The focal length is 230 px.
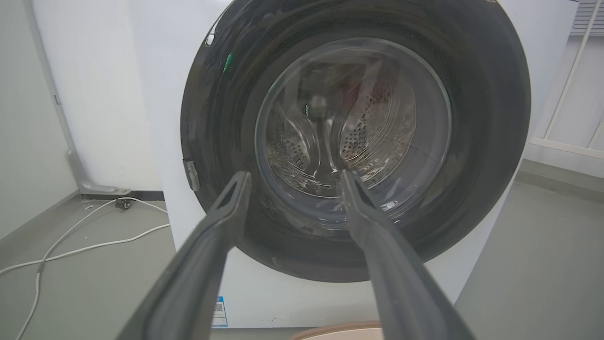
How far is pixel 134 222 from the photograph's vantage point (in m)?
0.915

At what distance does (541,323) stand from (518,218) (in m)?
0.559

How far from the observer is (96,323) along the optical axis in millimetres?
553

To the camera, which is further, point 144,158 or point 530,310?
point 144,158

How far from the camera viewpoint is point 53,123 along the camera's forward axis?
2.792 ft

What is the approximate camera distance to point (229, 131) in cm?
32.9

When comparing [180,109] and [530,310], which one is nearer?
[180,109]

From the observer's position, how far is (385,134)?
41.2 cm

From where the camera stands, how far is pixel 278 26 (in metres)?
0.271

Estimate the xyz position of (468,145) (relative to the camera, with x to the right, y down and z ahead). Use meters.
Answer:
(0.254, -0.029, 0.345)

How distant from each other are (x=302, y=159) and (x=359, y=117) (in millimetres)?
123

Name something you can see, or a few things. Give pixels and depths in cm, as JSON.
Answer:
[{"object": "washing machine door", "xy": [217, 141], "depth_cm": 32.5}]

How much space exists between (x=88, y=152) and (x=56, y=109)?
0.197 meters

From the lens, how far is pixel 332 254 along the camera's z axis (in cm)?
41.4

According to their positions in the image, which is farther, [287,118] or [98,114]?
[98,114]

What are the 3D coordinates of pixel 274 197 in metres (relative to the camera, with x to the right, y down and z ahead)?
(-0.045, 0.058, 0.404)

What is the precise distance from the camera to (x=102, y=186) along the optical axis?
100.4 cm

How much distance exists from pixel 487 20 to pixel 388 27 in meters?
0.113
